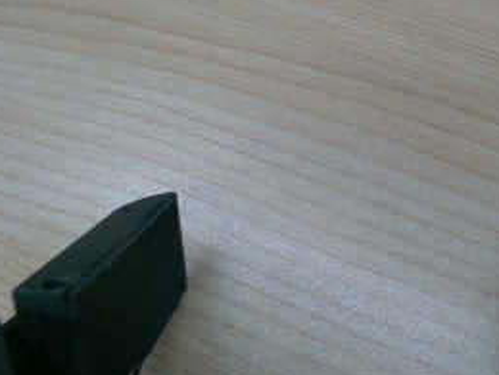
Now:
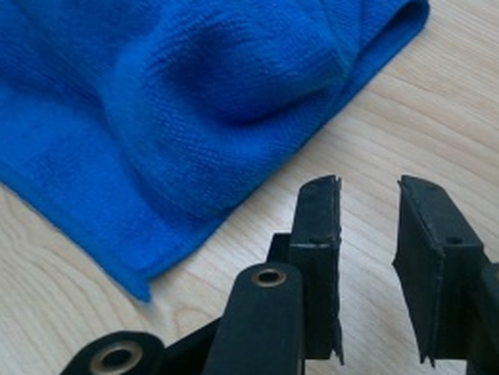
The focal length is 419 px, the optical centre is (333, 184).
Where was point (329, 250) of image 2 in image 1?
on the gripper
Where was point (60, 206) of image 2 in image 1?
out of view
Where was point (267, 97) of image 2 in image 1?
out of view
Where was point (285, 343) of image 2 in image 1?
on the gripper
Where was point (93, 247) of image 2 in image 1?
out of view
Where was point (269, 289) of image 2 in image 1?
on the gripper
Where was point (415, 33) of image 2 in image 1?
out of view
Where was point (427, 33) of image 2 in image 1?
out of view
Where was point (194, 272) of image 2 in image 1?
out of view
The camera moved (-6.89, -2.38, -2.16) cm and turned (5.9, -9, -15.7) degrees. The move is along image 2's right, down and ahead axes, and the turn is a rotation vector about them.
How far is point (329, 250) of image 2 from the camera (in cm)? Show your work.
Match in image 1: it moves with the camera, so can't triangulate
Depth by eye ≈ 7.2 cm
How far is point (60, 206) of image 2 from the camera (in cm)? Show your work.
Match in image 1: out of view, so can't triangulate
Depth by eye ≈ 14.9 cm
